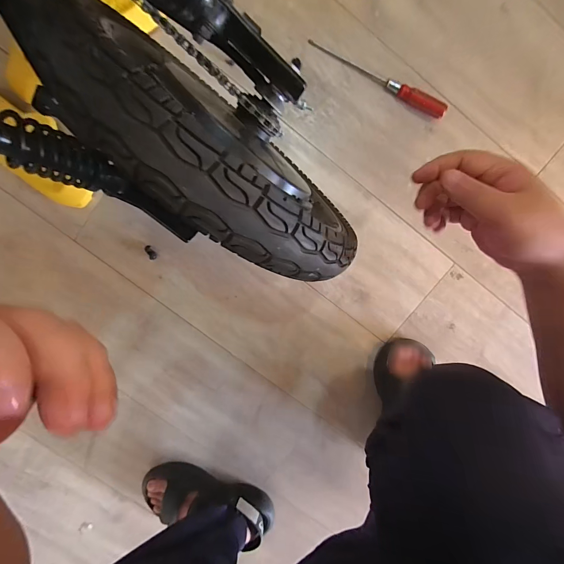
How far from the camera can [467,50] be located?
527mm

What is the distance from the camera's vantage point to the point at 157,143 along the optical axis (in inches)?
7.73

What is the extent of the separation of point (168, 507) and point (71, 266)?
496mm

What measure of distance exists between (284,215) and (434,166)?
14.5 cm

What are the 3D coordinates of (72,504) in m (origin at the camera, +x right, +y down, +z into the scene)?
(-0.448, 0.475, 0.667)

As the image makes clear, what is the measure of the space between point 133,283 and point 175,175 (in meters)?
0.445

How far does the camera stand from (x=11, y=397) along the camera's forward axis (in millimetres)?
99

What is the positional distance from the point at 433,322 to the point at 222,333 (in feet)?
1.353

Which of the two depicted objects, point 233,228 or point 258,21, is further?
point 258,21

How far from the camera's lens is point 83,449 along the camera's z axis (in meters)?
0.651

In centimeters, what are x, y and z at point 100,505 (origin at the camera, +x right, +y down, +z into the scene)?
(-38.8, 47.7, 66.5)

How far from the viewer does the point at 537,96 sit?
0.538 metres

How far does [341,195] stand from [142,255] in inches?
15.11

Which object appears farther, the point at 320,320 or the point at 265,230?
the point at 320,320

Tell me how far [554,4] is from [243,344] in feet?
2.555

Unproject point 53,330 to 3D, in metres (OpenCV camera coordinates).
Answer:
(-0.086, 0.018, 0.117)

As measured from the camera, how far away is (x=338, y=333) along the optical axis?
0.612 metres

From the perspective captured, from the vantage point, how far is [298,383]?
62.7cm

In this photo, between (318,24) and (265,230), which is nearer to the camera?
(265,230)

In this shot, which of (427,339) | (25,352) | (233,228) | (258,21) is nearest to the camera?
(25,352)

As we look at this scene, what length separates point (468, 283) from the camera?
596 millimetres

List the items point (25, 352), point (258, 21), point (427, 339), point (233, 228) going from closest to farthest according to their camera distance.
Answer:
point (25, 352) → point (233, 228) → point (258, 21) → point (427, 339)

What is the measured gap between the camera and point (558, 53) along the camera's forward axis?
50.9cm
